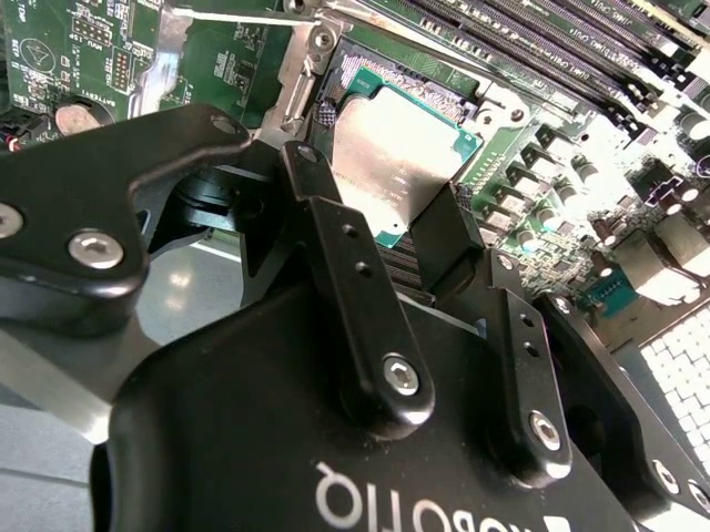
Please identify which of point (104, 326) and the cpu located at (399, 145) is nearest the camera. point (104, 326)
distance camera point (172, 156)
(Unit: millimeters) 89 mm
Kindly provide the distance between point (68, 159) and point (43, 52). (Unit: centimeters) 12.8 cm
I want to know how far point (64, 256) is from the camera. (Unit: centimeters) 6.1 cm
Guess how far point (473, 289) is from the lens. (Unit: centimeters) 12.3 cm
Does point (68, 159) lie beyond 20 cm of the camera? no
